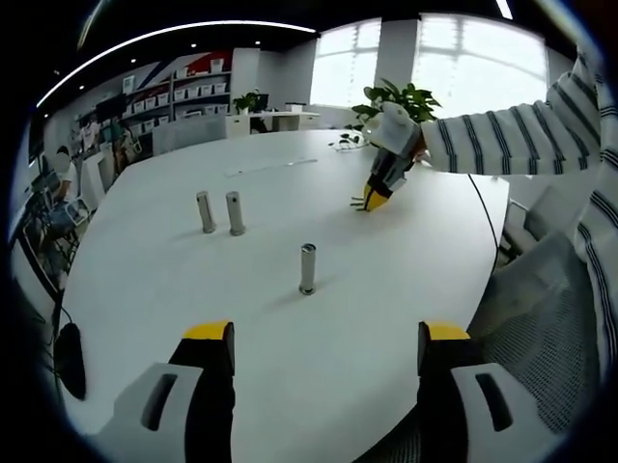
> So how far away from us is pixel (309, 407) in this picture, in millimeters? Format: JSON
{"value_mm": 125}
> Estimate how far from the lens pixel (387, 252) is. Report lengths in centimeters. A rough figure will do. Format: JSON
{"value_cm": 30}
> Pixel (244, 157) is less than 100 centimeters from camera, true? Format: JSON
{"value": true}
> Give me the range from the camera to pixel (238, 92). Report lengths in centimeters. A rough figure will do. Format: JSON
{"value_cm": 370}
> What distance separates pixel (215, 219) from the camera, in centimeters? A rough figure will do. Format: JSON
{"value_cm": 32}
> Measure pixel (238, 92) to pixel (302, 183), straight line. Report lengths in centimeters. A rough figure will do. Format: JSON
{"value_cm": 504}
